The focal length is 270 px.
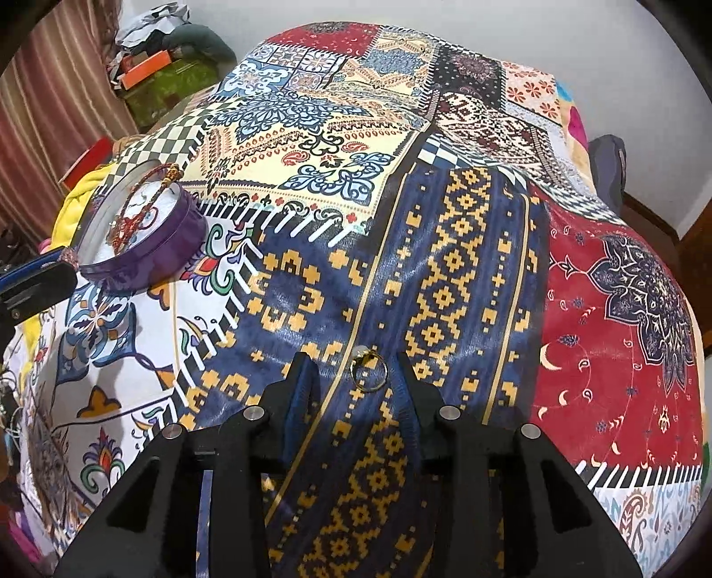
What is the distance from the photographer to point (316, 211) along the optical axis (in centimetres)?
13.1

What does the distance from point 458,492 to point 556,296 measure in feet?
0.358

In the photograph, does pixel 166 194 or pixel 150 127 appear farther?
pixel 150 127

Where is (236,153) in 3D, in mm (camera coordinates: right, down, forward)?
(-76, -97, 161)

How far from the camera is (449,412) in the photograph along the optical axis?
0.250 feet

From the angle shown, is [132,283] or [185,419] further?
[132,283]

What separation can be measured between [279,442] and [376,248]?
0.093 metres

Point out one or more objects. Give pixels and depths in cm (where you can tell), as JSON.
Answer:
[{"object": "gold ring", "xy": [368, 371]}, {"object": "bedspread", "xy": [445, 178], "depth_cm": 13.0}]

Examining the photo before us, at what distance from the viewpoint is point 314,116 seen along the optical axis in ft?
0.565

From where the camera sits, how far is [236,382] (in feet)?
0.381

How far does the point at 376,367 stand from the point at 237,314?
76mm

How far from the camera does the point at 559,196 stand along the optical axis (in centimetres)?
19.7

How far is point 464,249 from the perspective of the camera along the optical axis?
121 millimetres

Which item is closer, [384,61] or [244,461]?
[244,461]

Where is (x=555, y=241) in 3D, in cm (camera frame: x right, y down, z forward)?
(11.3, -2.9, 11.6)

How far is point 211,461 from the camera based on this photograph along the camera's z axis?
0.063 metres

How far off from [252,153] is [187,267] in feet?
0.278

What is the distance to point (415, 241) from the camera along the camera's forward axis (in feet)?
0.416
